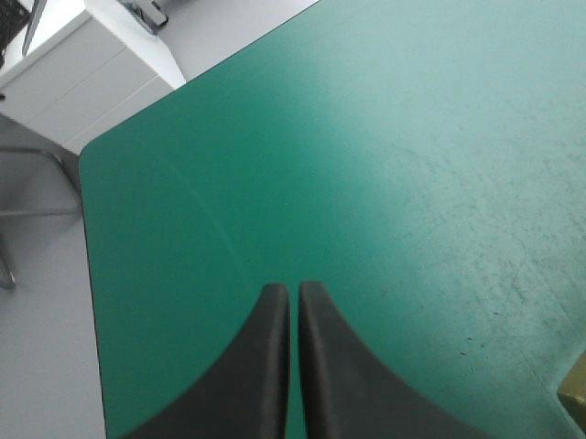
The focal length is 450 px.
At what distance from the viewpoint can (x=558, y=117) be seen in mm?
412

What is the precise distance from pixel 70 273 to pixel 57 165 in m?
0.55

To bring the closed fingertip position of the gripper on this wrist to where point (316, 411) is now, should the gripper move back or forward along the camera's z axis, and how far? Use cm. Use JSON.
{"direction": "back", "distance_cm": 4.6}

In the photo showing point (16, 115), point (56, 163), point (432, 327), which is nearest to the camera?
point (432, 327)

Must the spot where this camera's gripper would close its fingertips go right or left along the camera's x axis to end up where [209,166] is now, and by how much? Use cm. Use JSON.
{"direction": "left", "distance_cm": 10.0}

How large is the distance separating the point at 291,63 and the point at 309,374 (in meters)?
0.52

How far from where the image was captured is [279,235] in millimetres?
482

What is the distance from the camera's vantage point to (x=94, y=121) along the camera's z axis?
5.132 ft

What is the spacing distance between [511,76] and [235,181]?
1.012 feet

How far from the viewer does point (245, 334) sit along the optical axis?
0.09 meters

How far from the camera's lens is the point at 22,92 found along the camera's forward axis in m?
1.37

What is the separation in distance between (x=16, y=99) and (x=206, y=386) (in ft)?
5.14

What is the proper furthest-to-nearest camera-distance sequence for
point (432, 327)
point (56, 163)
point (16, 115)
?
point (56, 163) > point (16, 115) > point (432, 327)

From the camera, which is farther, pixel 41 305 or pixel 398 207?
pixel 41 305

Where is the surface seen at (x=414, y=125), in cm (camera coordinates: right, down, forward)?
(12.8, -7.3, 46.6)

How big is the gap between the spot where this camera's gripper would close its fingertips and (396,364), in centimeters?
30.5

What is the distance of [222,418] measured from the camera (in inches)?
2.45

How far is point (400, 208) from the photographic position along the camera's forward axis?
43.9cm

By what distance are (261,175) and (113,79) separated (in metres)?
1.16

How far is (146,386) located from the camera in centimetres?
47.8

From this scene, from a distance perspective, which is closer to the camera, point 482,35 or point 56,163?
point 482,35

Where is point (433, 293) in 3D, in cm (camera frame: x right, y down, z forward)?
(12.6, 8.5, 39.9)

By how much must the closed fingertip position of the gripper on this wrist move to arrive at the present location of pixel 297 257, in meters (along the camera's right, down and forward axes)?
(0.007, 0.031, 0.343)

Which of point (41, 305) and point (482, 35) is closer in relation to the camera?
point (482, 35)

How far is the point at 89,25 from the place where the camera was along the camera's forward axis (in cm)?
131.9

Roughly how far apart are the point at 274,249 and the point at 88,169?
33.4 centimetres

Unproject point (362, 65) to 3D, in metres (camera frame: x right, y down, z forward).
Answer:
(0.084, -0.152, 0.521)
